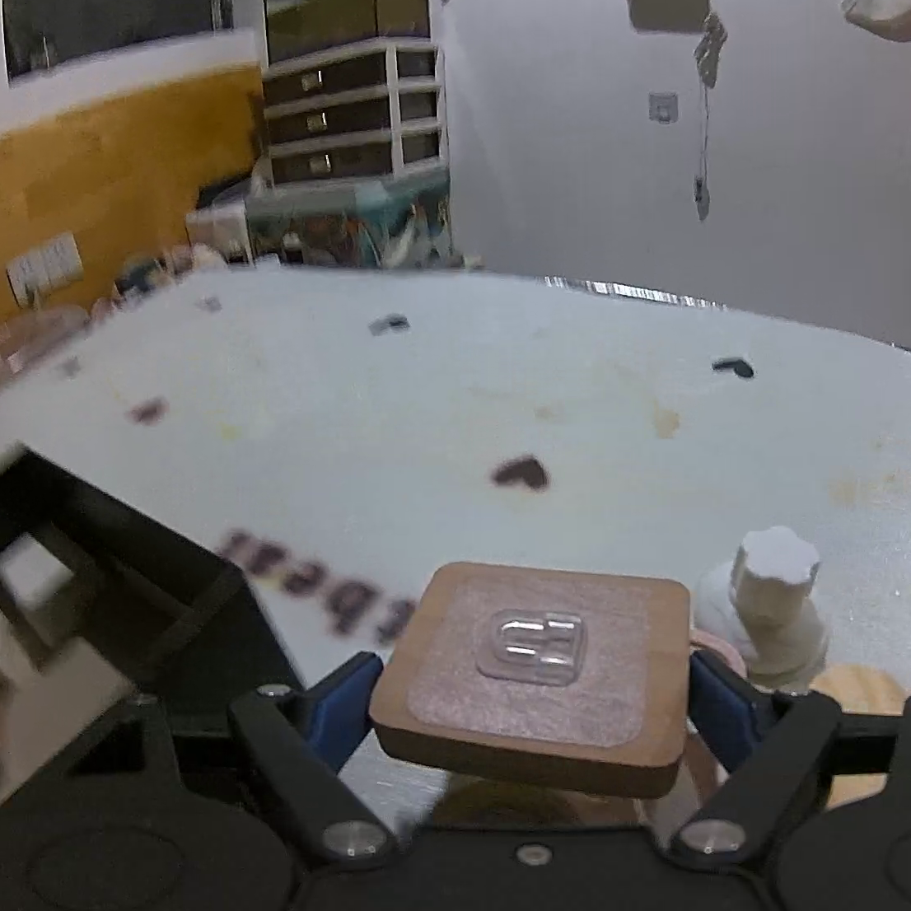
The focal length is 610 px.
Query: Can you estimate how wide the square wooden block actually is in mm? Just the number.
Result: 60
Query: Find the distance between the square wooden block and the camera. Give it in mm. Just the number.
Result: 114
